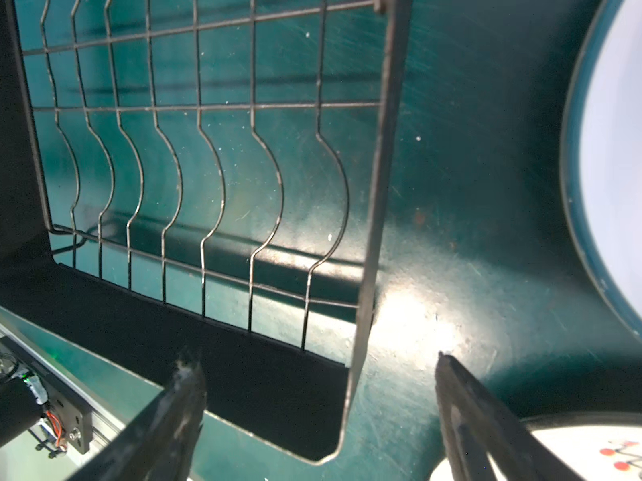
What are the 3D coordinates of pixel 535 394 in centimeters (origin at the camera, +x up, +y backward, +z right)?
(-7.0, -14.1, 10.4)

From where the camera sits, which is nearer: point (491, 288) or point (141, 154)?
point (491, 288)

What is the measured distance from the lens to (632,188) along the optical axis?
0.322 feet

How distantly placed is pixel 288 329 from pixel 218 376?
54 millimetres

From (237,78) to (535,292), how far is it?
0.608 feet

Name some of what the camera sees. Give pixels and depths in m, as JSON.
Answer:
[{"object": "blue-rimmed white plate", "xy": [626, 187], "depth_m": 0.098}]

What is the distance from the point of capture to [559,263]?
0.405 ft

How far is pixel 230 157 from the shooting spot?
0.17 metres

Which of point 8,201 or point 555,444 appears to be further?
point 8,201

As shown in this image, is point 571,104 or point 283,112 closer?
point 571,104

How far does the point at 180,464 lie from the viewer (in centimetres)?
8.6

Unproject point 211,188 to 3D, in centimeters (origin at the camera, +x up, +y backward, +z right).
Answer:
(3.3, -17.8, -7.4)

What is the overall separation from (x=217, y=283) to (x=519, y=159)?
0.19 meters

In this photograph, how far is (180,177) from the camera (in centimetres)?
18.1

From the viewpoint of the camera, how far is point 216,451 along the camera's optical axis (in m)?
0.25

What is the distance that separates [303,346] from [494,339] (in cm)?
10.9

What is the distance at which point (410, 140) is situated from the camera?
0.13 meters

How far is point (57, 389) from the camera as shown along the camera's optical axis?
0.34 metres
